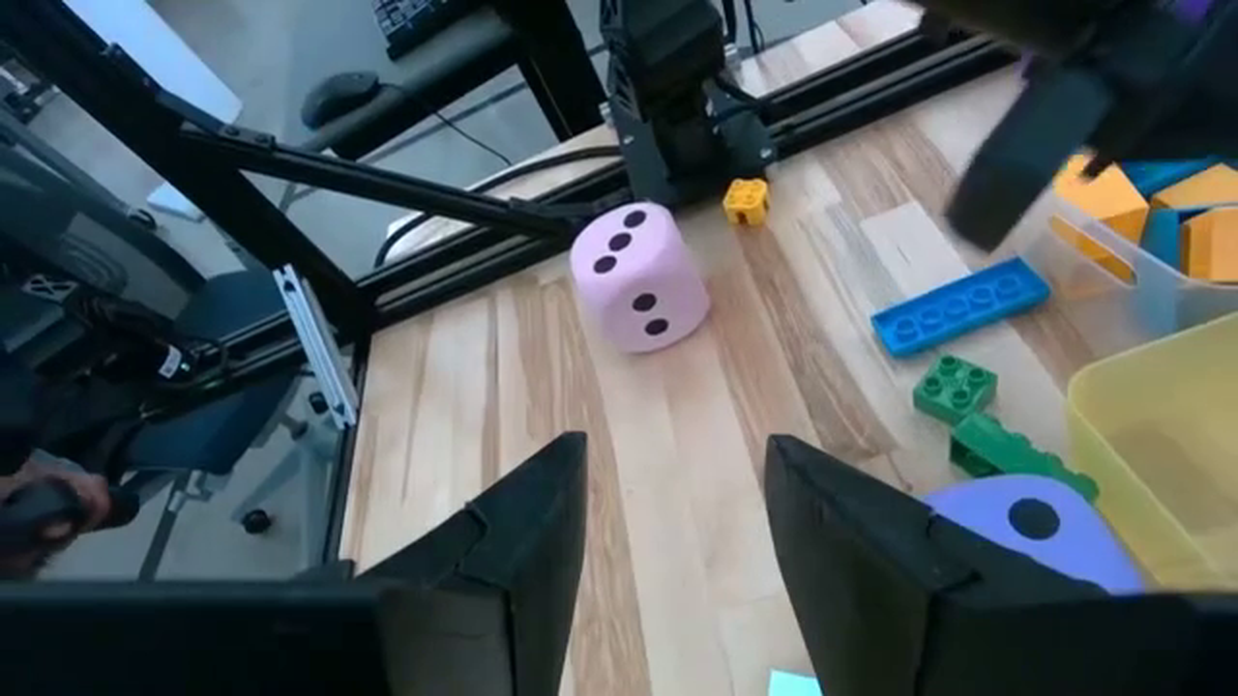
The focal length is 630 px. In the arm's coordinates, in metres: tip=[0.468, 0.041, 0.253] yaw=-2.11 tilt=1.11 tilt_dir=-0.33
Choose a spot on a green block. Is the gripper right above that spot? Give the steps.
Green block: at (956, 389)
Where the gripper would land: below the picture
Offset right in the picture ≈ 0.091 m
Offset up in the picture ≈ 0.154 m
Picture right, in the arm's axes = (cos(yaw), sin(yaw)) = (cos(-2.11), sin(-2.11)) = (-0.513, -0.858)
Picture up, in the arm's axes = (-sin(yaw), cos(yaw)) = (0.858, -0.513)
Move = offset right × picture right + offset up × picture up = 0.091 × (-0.513, -0.858) + 0.154 × (0.858, -0.513) = (0.085, -0.157) m
Goal = tip + move = (0.468, 0.041) + (0.085, -0.157) = (0.553, -0.116) m
Length of the move = √(0.085² + (-0.157)²) = 0.179 m
Lined up (within 0.02 m)? 0.179 ≥ 0.02, so no
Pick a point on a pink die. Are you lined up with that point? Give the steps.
Pink die: at (633, 271)
Where the gripper would land: below the picture
Offset right in the picture ≈ -0.076 m
Offset up in the picture ≈ 0.255 m
Picture right, in the arm's axes = (cos(yaw), sin(yaw)) = (cos(-2.11), sin(-2.11)) = (-0.513, -0.858)
Picture up, in the arm's axes = (-sin(yaw), cos(yaw)) = (0.858, -0.513)
Move = offset right × picture right + offset up × picture up = -0.076 × (-0.513, -0.858) + 0.255 × (0.858, -0.513) = (0.258, -0.066) m
Goal = tip + move = (0.468, 0.041) + (0.258, -0.066) = (0.726, -0.025) m
Length of the move = √(0.258² + (-0.066)²) = 0.266 m
Lined up (within 0.02 m)? 0.266 ≥ 0.02, so no
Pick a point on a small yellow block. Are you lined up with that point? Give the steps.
Small yellow block: at (745, 202)
Where the gripper would land: below the picture
Offset right in the picture ≈ 0.000 m
Offset up in the picture ≈ 0.362 m
Picture right, in the arm's axes = (cos(yaw), sin(yaw)) = (cos(-2.11), sin(-2.11)) = (-0.513, -0.858)
Picture up, in the arm's axes = (-sin(yaw), cos(yaw)) = (0.858, -0.513)
Move = offset right × picture right + offset up × picture up = 0.000 × (-0.513, -0.858) + 0.362 × (0.858, -0.513) = (0.311, -0.186) m
Goal = tip + move = (0.468, 0.041) + (0.311, -0.186) = (0.779, -0.145) m
Length of the move = √(0.311² + (-0.186)²) = 0.362 m
Lined up (within 0.02 m)? 0.362 ≥ 0.02, so no
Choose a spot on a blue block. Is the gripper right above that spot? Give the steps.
Blue block: at (999, 290)
Where the gripper would land: below the picture
Offset right in the picture ≈ 0.136 m
Offset up in the picture ≈ 0.219 m
Picture right, in the arm's axes = (cos(yaw), sin(yaw)) = (cos(-2.11), sin(-2.11)) = (-0.513, -0.858)
Picture up, in the arm's axes = (-sin(yaw), cos(yaw)) = (0.858, -0.513)
Move = offset right × picture right + offset up × picture up = 0.136 × (-0.513, -0.858) + 0.219 × (0.858, -0.513) = (0.118, -0.229) m
Goal = tip + move = (0.468, 0.041) + (0.118, -0.229) = (0.586, -0.188) m
Length of the move = √(0.118² + (-0.229)²) = 0.258 m
Lined up (within 0.02 m)? 0.258 ≥ 0.02, so no
